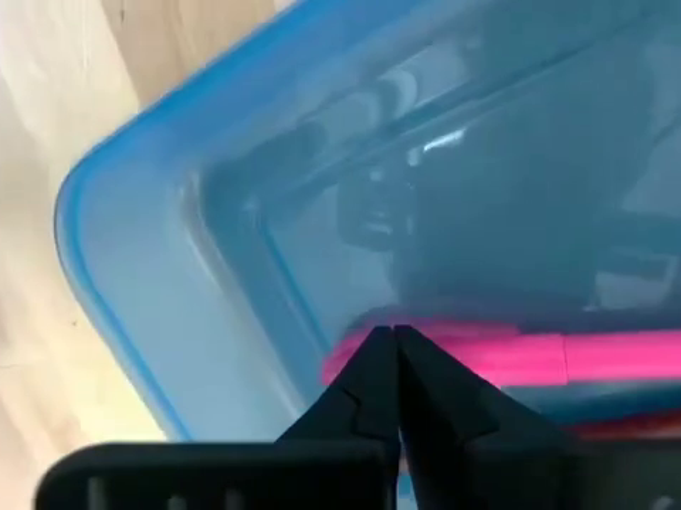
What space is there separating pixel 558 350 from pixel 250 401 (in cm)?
9.9

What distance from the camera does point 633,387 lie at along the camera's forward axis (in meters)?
0.112

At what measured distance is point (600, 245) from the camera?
0.101 meters

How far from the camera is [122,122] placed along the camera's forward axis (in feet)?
0.418

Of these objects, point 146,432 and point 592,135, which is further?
point 146,432

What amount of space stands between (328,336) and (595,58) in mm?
95

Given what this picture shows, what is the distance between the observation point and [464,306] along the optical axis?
11.6cm

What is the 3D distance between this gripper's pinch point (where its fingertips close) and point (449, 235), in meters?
0.029

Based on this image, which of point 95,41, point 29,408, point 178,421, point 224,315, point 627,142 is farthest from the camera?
point 29,408

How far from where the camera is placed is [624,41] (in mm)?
85

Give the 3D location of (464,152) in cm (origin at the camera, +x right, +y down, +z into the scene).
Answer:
(2.8, -2.3, 10.3)

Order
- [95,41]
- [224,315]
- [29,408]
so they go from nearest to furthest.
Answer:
[95,41] → [224,315] → [29,408]

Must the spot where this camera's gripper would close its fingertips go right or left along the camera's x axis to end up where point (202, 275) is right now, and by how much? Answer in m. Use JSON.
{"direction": "left", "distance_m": 0.054}

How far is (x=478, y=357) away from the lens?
0.112m

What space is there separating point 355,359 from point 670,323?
0.074 m

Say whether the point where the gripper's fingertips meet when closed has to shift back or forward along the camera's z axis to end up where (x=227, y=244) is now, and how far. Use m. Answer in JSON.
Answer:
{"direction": "forward", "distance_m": 0.027}

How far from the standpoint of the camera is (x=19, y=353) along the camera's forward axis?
0.195 meters

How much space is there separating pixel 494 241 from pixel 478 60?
40mm

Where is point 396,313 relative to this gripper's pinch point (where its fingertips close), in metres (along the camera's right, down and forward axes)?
(0.004, -0.004, 0.016)

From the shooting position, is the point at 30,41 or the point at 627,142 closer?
the point at 627,142

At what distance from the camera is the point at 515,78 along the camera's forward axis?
0.094 meters

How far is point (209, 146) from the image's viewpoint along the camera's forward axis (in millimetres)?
125

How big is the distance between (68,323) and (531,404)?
0.538 ft

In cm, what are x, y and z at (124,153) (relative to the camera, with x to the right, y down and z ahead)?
(-6.3, -2.9, 13.3)

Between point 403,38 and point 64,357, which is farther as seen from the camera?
point 64,357

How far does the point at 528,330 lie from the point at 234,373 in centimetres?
9.4

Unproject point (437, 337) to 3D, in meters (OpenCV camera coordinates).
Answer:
(0.025, 0.021, 0.117)
